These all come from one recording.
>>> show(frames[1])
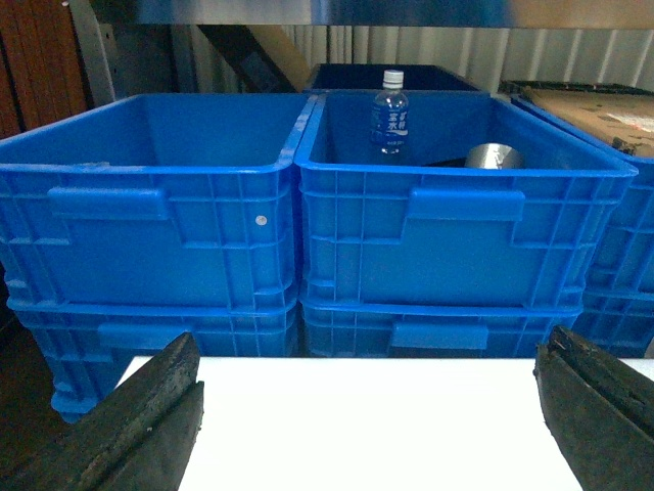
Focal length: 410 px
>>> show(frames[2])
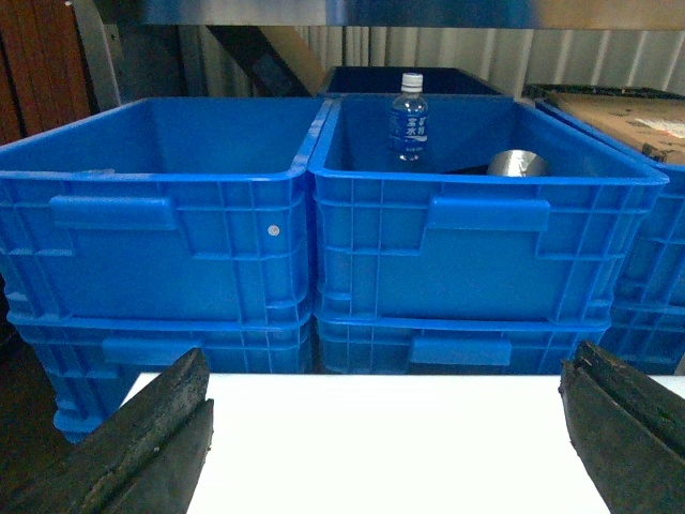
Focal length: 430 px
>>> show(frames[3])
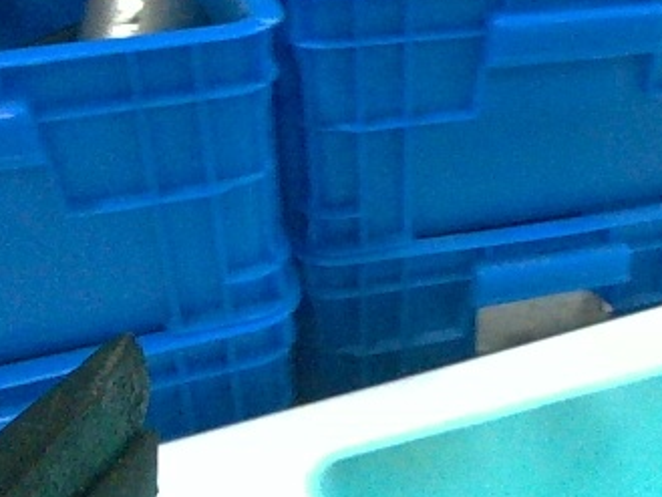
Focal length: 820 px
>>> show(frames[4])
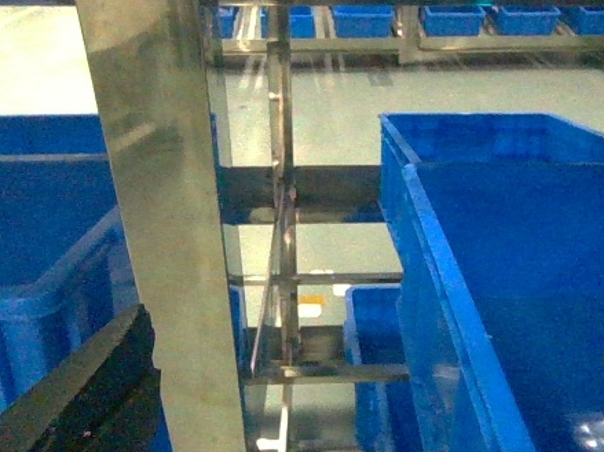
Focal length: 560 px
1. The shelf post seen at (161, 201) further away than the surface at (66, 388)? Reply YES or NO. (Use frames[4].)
YES
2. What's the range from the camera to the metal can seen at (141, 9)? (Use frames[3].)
approx. 52.0 centimetres
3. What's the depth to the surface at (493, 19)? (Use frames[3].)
approx. 40.2 centimetres
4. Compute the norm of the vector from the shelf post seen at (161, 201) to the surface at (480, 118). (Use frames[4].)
approx. 88.2 centimetres
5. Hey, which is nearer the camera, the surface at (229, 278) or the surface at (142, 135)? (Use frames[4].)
the surface at (142, 135)
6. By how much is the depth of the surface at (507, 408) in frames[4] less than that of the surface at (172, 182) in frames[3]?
11.9 centimetres
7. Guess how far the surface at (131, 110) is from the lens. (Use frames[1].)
approx. 65.9 centimetres
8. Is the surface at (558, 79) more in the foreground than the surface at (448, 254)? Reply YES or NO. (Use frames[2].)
NO
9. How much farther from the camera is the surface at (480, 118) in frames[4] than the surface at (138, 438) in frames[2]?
89.8 centimetres
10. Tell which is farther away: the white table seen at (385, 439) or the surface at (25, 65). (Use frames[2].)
the surface at (25, 65)
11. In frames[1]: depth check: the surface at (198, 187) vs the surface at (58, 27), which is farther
the surface at (58, 27)
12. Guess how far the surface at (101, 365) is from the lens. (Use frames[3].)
approx. 9.5 centimetres
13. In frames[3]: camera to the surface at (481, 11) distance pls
approx. 40.6 centimetres
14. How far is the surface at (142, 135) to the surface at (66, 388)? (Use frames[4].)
approx. 11.7 centimetres
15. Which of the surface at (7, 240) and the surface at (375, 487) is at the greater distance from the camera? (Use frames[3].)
the surface at (7, 240)
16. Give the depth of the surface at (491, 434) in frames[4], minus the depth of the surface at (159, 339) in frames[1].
-18.6 centimetres
